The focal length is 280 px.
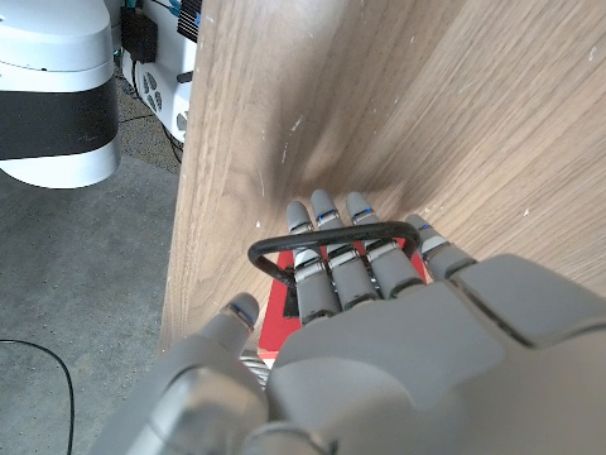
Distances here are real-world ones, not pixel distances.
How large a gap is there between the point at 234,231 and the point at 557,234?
26.1 centimetres

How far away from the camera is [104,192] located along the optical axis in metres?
1.104

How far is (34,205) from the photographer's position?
99.3 cm

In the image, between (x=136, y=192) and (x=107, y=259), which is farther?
(x=136, y=192)

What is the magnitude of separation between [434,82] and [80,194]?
4.106 feet

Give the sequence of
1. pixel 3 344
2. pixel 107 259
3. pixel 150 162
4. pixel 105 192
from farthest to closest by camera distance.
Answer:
pixel 150 162 > pixel 105 192 > pixel 107 259 > pixel 3 344

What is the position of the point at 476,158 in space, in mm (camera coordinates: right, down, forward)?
(111, -40, 170)

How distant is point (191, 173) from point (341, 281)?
0.145 m

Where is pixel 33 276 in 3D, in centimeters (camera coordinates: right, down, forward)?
(-77.7, 13.2, 89.2)

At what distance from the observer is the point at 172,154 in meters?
1.222

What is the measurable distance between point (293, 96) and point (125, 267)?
3.387ft

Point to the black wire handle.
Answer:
[333,238]

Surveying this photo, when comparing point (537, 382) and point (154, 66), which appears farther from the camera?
point (154, 66)

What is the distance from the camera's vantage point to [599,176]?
6.54 inches

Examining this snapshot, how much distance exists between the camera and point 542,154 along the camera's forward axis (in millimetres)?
162

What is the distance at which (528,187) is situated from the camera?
0.586 feet

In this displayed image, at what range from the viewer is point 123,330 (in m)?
0.893

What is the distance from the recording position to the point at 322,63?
14.7 cm
